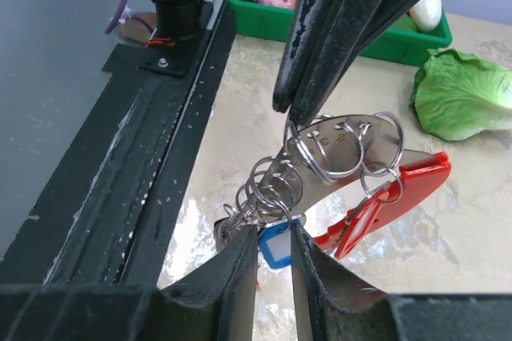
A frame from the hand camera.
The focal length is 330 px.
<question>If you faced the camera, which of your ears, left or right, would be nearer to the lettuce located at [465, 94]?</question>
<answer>Left</answer>
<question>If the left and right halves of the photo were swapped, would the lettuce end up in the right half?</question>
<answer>No</answer>
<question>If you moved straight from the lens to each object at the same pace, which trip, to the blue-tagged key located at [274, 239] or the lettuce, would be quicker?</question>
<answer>The blue-tagged key</answer>
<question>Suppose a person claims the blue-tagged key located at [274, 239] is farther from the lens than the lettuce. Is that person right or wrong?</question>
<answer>Wrong</answer>
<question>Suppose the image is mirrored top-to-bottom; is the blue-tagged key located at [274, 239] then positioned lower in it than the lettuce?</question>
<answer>No</answer>
